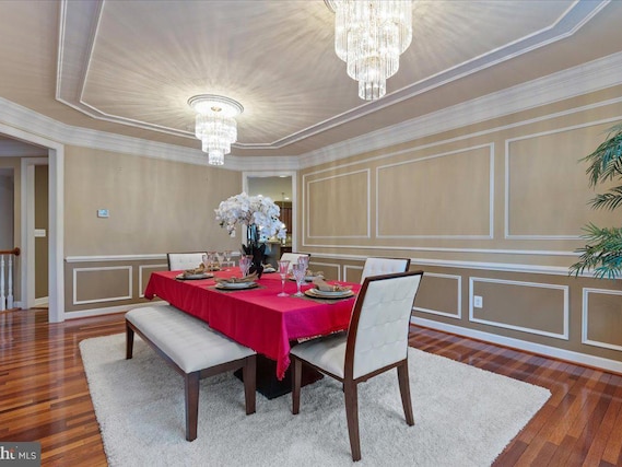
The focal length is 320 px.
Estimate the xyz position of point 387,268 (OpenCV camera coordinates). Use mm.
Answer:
(620, 282, 2602)

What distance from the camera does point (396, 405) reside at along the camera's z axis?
79.5 inches

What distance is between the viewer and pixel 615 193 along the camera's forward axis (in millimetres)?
2437

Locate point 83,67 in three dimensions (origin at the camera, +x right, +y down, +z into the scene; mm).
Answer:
(-1805, -1320, 2582)

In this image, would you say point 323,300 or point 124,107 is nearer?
point 323,300

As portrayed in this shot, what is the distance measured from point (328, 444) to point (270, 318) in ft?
2.31

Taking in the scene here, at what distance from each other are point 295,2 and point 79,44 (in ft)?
5.20

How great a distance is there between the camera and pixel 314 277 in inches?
100

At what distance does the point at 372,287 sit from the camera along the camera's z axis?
1.47 m

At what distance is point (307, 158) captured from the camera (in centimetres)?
543

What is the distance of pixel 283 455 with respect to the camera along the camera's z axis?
1.56m

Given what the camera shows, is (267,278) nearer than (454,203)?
Yes

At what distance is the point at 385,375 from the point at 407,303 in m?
1.01

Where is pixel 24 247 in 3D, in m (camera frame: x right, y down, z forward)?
(-4.25, 0.21, 4.83)

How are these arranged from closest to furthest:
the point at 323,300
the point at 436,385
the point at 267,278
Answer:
the point at 323,300 → the point at 436,385 → the point at 267,278

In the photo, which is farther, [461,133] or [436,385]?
[461,133]

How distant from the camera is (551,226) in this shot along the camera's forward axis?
280 cm

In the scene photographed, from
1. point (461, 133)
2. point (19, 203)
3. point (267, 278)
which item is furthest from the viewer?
point (19, 203)

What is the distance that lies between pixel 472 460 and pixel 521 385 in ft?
3.41

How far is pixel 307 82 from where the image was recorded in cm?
289

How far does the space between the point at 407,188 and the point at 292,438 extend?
308cm

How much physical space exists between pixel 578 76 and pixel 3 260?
7.19 metres

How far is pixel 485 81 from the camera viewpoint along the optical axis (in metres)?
2.84
